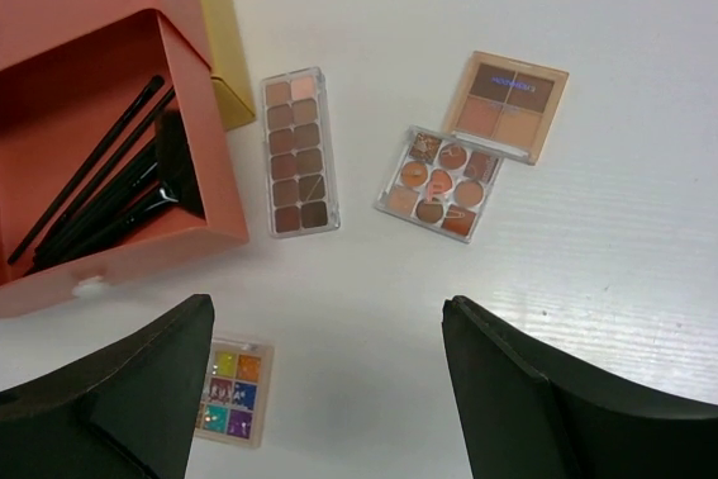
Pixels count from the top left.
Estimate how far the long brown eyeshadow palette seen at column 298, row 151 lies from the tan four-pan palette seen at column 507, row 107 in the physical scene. 155 mm.
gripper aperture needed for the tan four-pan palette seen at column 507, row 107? 71 mm.
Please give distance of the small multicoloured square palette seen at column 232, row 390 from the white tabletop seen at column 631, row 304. 272 mm.
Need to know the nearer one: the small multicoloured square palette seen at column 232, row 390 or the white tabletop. The white tabletop.
